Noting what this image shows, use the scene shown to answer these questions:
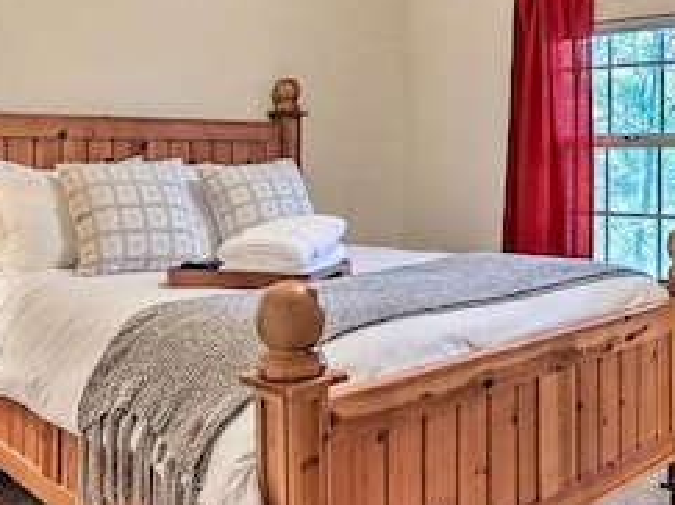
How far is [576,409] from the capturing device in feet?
7.49

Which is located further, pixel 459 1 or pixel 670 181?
pixel 459 1

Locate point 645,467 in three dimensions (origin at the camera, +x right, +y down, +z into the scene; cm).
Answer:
(92, 63, 252)

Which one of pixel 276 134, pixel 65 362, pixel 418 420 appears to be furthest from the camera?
pixel 276 134

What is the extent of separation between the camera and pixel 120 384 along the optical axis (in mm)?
2041

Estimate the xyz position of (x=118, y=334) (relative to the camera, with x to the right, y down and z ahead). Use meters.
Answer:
(-0.52, 0.19, 2.17)

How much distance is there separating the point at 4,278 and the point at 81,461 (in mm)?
990

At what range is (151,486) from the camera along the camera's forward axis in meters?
1.92

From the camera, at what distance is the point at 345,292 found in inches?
86.2

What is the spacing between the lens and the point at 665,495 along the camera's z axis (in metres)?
2.99

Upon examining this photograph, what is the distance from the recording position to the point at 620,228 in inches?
157

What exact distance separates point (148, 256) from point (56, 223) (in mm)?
351

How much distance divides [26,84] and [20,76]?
0.12 ft

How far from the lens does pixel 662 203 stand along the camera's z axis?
12.5 ft

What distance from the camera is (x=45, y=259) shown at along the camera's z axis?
302 cm

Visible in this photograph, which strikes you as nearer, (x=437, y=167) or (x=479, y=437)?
(x=479, y=437)

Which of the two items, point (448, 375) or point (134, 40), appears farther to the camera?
point (134, 40)

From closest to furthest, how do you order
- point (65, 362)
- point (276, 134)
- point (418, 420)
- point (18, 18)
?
point (418, 420)
point (65, 362)
point (18, 18)
point (276, 134)

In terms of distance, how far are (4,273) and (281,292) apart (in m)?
1.72

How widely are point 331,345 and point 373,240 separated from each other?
289 cm

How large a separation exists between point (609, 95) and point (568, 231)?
69cm

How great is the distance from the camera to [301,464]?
1586 mm

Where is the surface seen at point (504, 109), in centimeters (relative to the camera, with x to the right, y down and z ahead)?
(87, -74, 432)
